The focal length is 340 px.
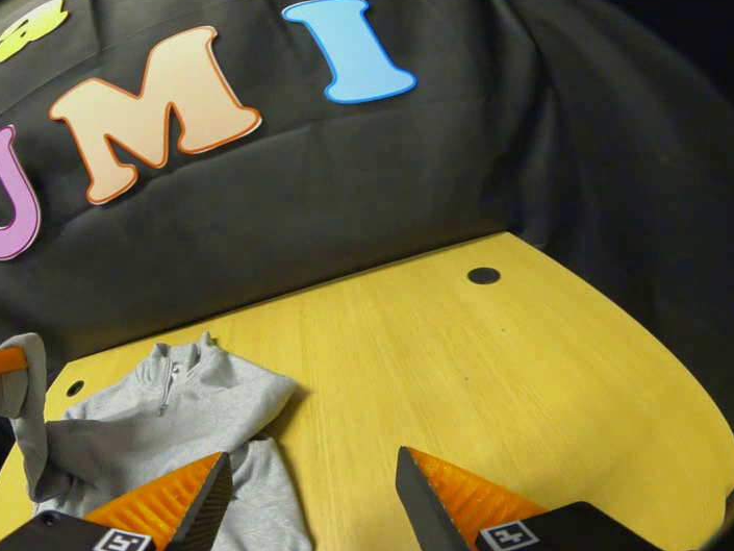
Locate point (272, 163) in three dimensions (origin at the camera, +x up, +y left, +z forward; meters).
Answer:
(0.225, 0.154, 0.534)

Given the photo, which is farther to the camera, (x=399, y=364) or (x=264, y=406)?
(x=399, y=364)

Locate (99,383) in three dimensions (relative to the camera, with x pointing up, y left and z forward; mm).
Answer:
(-233, 533, 478)

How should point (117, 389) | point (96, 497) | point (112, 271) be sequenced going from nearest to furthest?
1. point (96, 497)
2. point (117, 389)
3. point (112, 271)

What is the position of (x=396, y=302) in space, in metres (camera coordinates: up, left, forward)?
(-0.047, -0.046, 0.521)

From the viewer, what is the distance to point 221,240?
56.8 cm

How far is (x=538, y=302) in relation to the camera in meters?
0.433

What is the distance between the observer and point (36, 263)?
44.4cm

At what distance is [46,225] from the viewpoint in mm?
430

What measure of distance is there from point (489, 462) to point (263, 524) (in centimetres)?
21.5

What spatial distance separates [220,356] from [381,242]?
0.363m

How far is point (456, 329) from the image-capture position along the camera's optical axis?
427 millimetres

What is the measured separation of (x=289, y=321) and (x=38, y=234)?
1.893 feet

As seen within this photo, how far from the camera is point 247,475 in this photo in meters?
0.244

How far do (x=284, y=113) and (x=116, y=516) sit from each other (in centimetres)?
61.0

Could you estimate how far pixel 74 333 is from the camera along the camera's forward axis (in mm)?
547

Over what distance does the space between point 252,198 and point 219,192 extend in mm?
62

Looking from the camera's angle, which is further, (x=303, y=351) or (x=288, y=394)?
(x=303, y=351)

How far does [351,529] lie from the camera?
20.4 centimetres

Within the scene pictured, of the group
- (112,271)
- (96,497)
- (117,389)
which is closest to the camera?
(96,497)

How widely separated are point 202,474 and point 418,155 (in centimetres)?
59.9

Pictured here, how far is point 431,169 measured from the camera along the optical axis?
580 mm

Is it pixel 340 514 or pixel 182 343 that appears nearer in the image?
pixel 340 514
